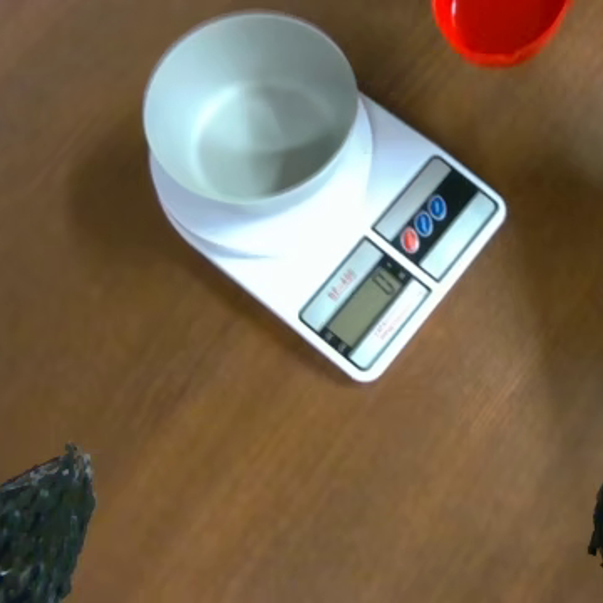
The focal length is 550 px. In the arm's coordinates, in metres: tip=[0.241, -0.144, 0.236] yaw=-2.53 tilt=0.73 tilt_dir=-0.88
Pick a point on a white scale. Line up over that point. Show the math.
White scale: at (354, 260)
Going straight down, the gripper lands at: (375, 464)
Error right in the image ≈ -0.014 m
Error up in the image ≈ 0.123 m
Image right, in the arm's axes = (cos(yaw), sin(yaw)) = (cos(-2.53), sin(-2.53)) = (-0.819, -0.574)
Image up, in the arm's axes = (-sin(yaw), cos(yaw)) = (0.574, -0.819)
Move = error right × image right + error up × image up = -0.014 × (-0.819, -0.574) + 0.123 × (0.574, -0.819) = (0.082, -0.093) m
Goal = tip + move = (0.241, -0.144) + (0.082, -0.093) = (0.323, -0.237) m
Distance to move = √(0.082² + (-0.093)²) = 0.124 m
Already lined up (within 0.02 m)? 0.124 ≥ 0.02, so no
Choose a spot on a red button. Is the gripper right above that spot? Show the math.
Red button: at (409, 240)
Going straight down, the gripper lands at: (375, 464)
Error right in the image ≈ 0.021 m
Error up in the image ≈ 0.138 m
Image right, in the arm's axes = (cos(yaw), sin(yaw)) = (cos(-2.53), sin(-2.53)) = (-0.819, -0.574)
Image up, in the arm's axes = (-sin(yaw), cos(yaw)) = (0.574, -0.819)
Move = error right × image right + error up × image up = 0.021 × (-0.819, -0.574) + 0.138 × (0.574, -0.819) = (0.062, -0.125) m
Goal = tip + move = (0.241, -0.144) + (0.062, -0.125) = (0.303, -0.269) m
Distance to move = √(0.062² + (-0.125)²) = 0.140 m
Lined up (within 0.02 m)? 0.140 ≥ 0.02, so no
